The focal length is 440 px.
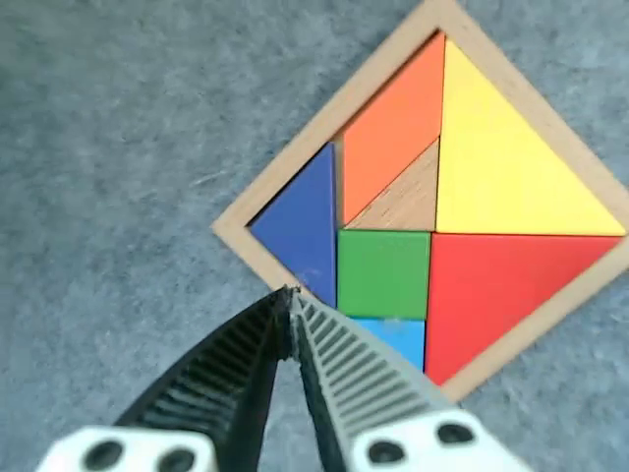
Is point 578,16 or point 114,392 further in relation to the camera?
point 114,392

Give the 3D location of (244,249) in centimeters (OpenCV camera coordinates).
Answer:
(-2.8, 0.5, 18.0)

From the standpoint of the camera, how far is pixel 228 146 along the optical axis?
7.03 inches

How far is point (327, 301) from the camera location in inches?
7.09

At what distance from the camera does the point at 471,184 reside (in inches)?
6.42

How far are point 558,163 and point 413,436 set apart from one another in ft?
0.410

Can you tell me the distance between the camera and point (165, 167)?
183mm

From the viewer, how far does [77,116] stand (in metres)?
0.183

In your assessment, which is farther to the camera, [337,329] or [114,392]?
[114,392]

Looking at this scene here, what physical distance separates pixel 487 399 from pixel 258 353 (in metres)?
0.128

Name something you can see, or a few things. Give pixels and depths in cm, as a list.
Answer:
- dark blue triangle [306,221]: 17.5 cm
- green square [382,273]: 17.4 cm
- tray [320,136]: 16.8 cm
- yellow triangle [511,156]: 15.9 cm
- red triangle [501,285]: 16.9 cm

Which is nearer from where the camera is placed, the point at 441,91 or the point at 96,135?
the point at 441,91

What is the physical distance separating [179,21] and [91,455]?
6.11 inches

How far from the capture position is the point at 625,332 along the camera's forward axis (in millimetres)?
176

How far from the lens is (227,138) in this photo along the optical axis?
0.178 m

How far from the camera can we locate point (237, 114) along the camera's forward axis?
17.6cm

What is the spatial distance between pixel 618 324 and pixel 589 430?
47mm

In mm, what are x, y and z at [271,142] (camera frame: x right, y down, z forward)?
(-17, -38, 176)
